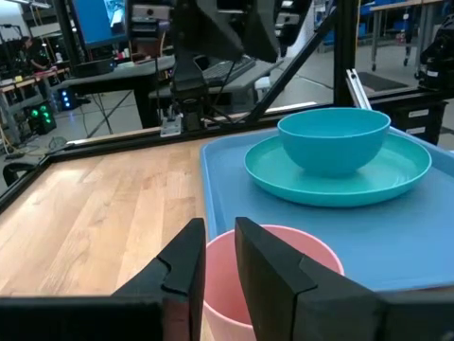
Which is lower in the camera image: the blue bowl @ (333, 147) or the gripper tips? The gripper tips
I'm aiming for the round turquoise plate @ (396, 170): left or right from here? Right
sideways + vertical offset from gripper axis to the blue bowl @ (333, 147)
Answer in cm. Right 17.2 centimeters, down 4.4 centimeters
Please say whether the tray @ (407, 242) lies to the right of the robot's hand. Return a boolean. True
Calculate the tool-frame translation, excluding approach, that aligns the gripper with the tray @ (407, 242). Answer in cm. Right 21.7 centimeters, down 11.8 centimeters
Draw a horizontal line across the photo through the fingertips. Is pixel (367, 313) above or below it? Below
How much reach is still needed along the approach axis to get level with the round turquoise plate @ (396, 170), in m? 0.311 meters
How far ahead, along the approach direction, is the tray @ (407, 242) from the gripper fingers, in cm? 17.7 centimeters
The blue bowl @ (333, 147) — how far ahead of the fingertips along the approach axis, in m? 0.277 meters
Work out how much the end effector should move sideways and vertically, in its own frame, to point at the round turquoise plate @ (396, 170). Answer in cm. Right 28.5 centimeters, down 8.6 centimeters
